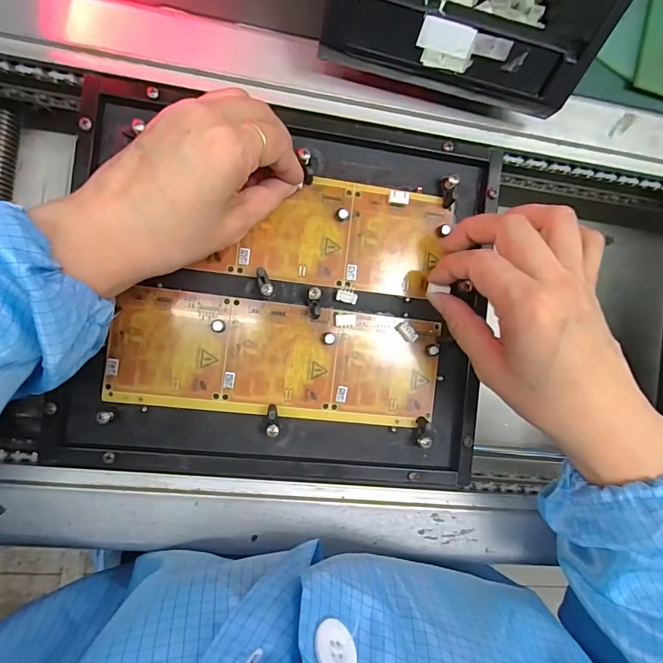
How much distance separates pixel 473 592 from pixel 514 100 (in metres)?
0.292

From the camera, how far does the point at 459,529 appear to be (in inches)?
11.29

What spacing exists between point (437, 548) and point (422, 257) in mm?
196

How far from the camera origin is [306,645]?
0.501 feet

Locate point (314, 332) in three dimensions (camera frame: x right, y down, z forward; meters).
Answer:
(-0.011, 0.001, 0.282)

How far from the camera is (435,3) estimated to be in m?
0.229

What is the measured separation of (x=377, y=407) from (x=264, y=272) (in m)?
0.117

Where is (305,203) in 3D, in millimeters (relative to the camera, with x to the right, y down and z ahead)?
(-17, -85, 280)

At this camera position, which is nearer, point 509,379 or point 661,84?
point 509,379

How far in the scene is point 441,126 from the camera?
288mm

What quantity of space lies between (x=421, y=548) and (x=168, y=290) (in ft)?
0.775

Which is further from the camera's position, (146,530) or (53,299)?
(146,530)

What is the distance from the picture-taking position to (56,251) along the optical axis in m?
0.187

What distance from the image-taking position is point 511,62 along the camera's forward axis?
24.7cm

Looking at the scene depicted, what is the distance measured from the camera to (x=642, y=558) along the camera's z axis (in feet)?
0.663

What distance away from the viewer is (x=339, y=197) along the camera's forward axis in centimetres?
28.4

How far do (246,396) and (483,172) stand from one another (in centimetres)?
22.3

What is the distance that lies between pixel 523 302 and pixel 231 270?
0.573 ft

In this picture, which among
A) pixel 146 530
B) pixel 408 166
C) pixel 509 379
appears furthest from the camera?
pixel 408 166

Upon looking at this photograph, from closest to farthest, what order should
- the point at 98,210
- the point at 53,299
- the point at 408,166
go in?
the point at 53,299, the point at 98,210, the point at 408,166

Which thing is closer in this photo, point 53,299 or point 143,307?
point 53,299

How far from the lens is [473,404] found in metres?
0.290

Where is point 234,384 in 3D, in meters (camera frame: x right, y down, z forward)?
(-0.063, 0.035, 0.275)
